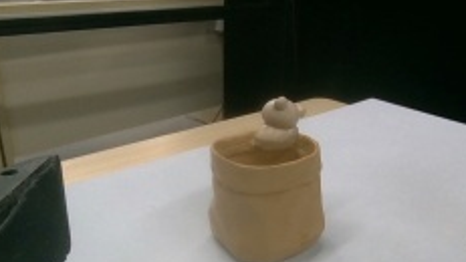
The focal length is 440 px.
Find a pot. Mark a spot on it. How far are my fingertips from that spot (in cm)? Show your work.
Where the fingertips would meet: at (268, 168), depth ~ 11.2 cm
Pot: at (267, 198), depth ~ 27.7 cm
Ahead = object depth - fingertip depth = 27.7 - 11.2 = 16.5 cm
Right of the fingertips ~ 1.5 cm
Down from the fingertips ~ 2.9 cm
Total distance = sqrt(ahead**2 + right**2 + down**2) = sqrt(16.5**2 + 1.5**2 + 2.9**2) = 16.8 cm
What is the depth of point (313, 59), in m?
1.556
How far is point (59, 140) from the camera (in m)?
1.512
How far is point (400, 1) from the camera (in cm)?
121.5
